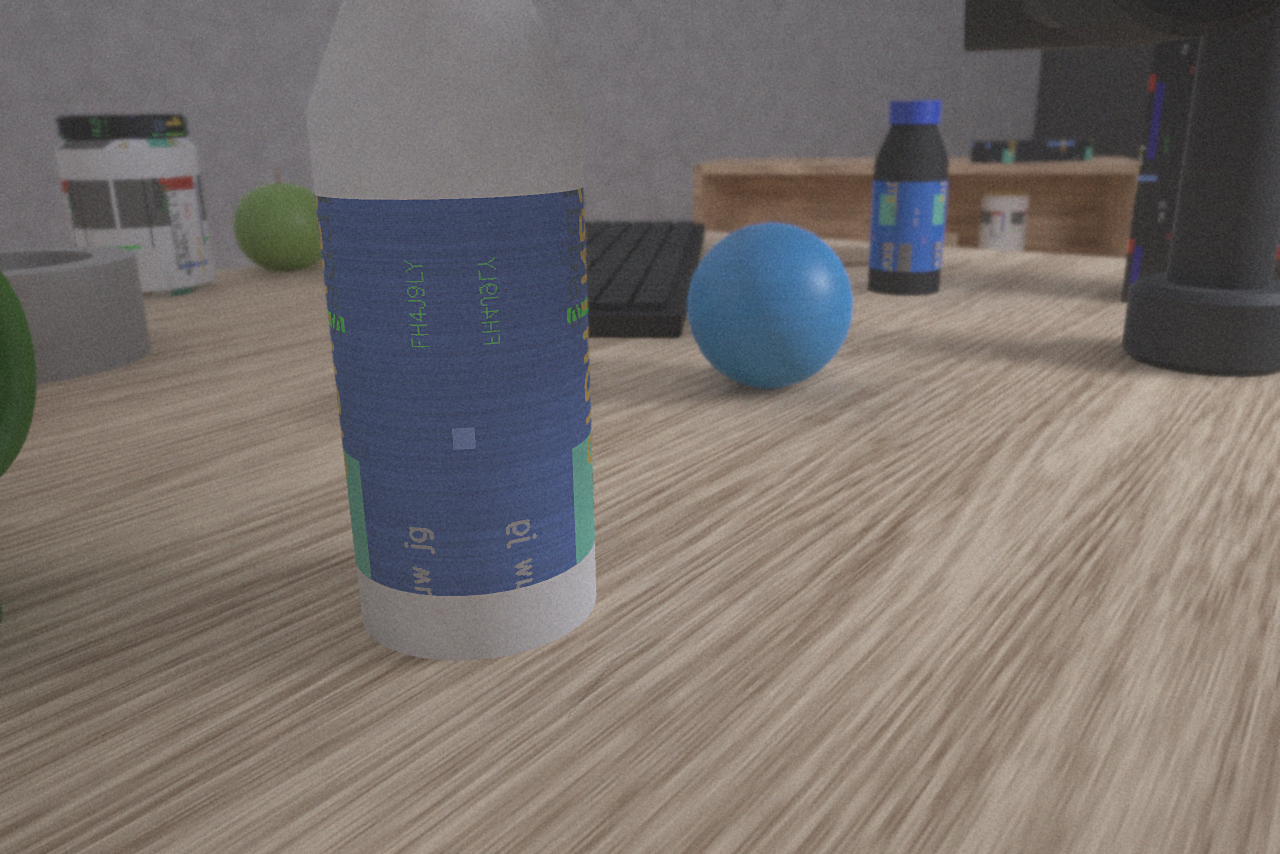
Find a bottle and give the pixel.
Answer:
[909, 203]

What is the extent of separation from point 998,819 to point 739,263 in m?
0.251

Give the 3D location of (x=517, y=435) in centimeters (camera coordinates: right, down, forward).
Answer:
(-2.4, 0.2, 19.5)

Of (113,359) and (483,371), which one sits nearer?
(483,371)

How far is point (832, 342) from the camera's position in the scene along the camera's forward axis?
382 mm

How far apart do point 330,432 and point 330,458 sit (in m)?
0.030

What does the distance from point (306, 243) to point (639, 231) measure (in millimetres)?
265

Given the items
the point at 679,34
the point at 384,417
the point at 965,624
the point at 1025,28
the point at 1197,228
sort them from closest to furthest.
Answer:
1. the point at 384,417
2. the point at 965,624
3. the point at 1025,28
4. the point at 1197,228
5. the point at 679,34

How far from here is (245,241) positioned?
2.337 ft

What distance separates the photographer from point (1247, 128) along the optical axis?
15.51 inches

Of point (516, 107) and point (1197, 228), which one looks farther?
point (1197, 228)

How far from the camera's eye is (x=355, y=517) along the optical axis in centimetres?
20.9

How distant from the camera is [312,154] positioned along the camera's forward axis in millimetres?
189

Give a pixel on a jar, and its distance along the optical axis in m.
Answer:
(138, 196), 0.614 m

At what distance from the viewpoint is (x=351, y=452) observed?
203 millimetres

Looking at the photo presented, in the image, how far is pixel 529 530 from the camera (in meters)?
0.202

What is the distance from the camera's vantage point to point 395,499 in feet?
0.647

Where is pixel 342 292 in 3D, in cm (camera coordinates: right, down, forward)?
(-5.7, -2.6, 19.0)

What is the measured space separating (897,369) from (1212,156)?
0.152m
